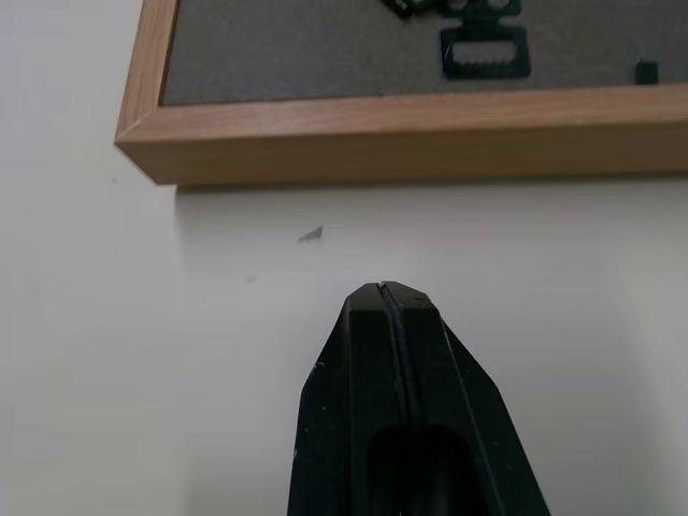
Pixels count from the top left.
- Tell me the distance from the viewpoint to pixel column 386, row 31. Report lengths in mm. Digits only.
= 120
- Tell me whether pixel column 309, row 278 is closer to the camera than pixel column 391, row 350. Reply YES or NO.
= NO
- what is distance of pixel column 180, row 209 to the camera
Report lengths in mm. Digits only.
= 130
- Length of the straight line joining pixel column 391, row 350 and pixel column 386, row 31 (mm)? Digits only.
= 95
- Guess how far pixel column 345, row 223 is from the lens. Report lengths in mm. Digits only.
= 125
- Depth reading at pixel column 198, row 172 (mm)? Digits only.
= 119
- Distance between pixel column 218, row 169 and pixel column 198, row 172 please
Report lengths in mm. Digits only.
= 6
